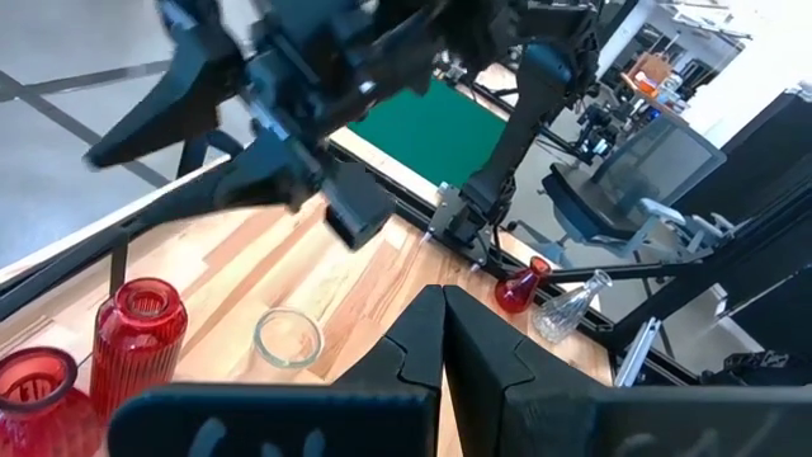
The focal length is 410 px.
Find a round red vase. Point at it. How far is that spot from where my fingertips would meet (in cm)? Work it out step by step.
Where the fingertips would meet: at (446, 304), depth ≈ 11.0 cm
Round red vase: at (514, 292), depth ≈ 71.3 cm
Forward = object depth - fingertip depth = 71.3 - 11.0 = 60.3 cm
Right of the fingertips ≈ 17.4 cm
Down from the fingertips ≈ 8.5 cm
Total distance = sqrt(forward^2 + right^2 + down^2) = sqrt(60.3^2 + 17.4^2 + 8.5^2) = 63.3 cm
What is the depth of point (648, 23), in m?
4.550
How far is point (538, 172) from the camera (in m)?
2.990
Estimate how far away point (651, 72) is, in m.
4.620
